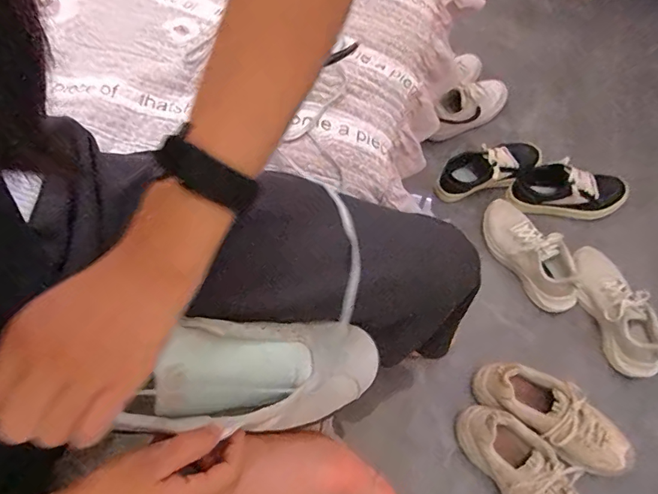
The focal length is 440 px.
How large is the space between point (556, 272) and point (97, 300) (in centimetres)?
84.1

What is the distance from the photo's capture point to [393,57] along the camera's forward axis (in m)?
0.594

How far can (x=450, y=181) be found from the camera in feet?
3.245

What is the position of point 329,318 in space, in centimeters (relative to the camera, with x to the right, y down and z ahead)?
(0.0, 6.2, 38.2)

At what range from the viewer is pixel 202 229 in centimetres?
24.9

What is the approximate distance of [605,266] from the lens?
3.001ft

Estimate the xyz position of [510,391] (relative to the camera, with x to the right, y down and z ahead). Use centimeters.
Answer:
(30.1, 24.1, 73.4)

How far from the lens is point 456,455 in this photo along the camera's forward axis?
2.526 feet

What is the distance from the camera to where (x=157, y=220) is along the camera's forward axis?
0.793ft

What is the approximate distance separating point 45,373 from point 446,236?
347 millimetres

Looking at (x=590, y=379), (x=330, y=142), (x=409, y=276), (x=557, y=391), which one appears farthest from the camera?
(x=590, y=379)

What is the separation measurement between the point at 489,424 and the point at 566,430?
0.112 m

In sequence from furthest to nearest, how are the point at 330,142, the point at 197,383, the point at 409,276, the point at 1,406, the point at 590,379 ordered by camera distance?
the point at 590,379 > the point at 330,142 > the point at 409,276 > the point at 197,383 > the point at 1,406

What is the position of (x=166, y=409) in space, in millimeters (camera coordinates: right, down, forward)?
(-119, 119, 321)

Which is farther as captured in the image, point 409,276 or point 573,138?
point 573,138

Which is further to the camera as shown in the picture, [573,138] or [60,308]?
[573,138]

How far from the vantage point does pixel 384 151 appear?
0.554 m

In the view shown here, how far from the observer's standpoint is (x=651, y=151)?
1.187m

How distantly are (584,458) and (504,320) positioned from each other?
0.890ft

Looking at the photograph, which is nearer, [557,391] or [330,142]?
[330,142]

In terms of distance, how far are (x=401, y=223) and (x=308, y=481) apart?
9.89 inches

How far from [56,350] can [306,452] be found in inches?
8.80

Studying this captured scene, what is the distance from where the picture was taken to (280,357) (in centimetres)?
36.8
